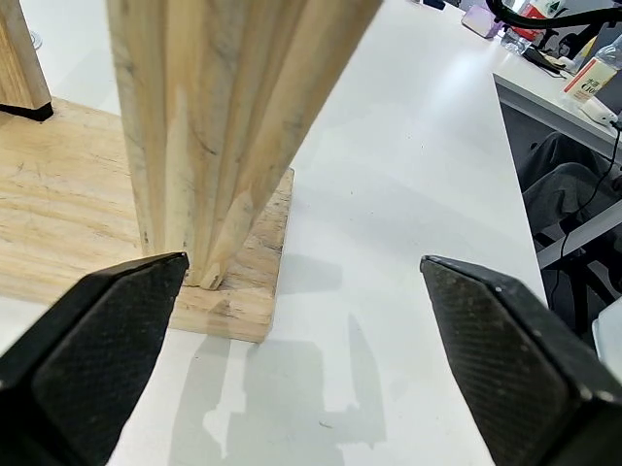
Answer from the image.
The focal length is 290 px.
### does the spot at pixel (494, 296) sit closer to the lens than the spot at pixel (171, 298) does
Yes.

### Along the viewing direction, how far away is the spot at pixel (473, 268)? I need it in inches. Round it. Reply in plain English.
The distance from the camera to the spot at pixel (473, 268) is 3 inches.

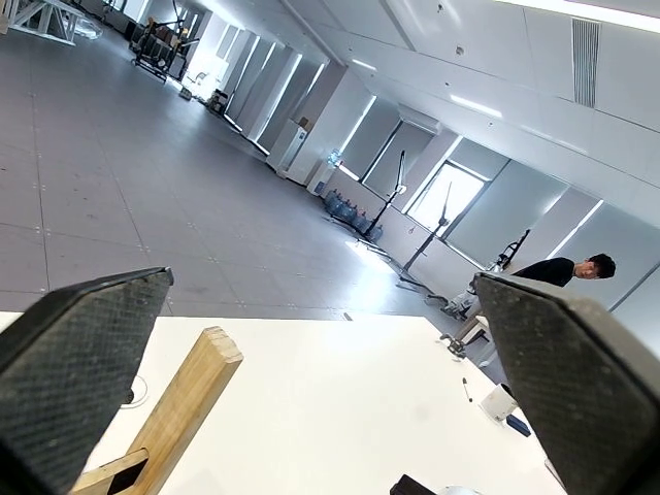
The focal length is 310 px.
### does the spot at pixel (500, 433) sit closer to the lens than the spot at pixel (547, 378) does
No.

### Along the viewing direction, how far away is the spot at pixel (50, 215)? I need it in inches. Round it. Reply in plain English.
The distance from the camera to the spot at pixel (50, 215) is 64 inches.

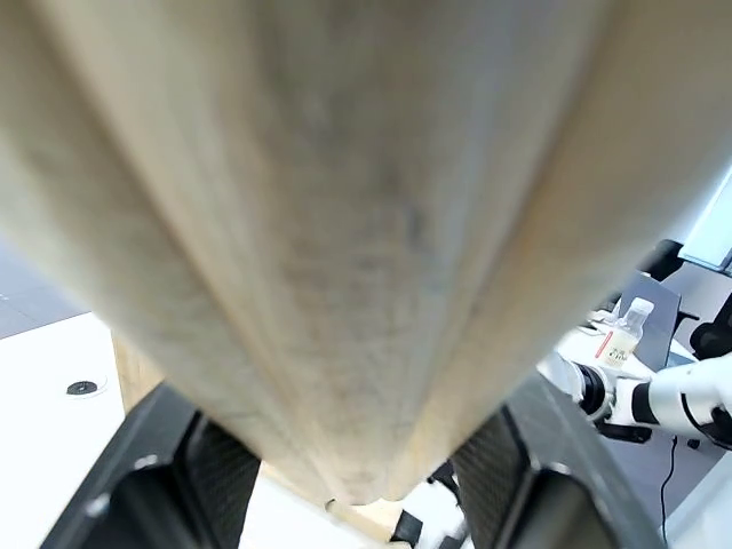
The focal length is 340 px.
### Along the viewing direction, how far away is the spot at pixel (628, 343)? I need it in inches. Round it. Reply in plain English.
The distance from the camera to the spot at pixel (628, 343) is 31 inches.

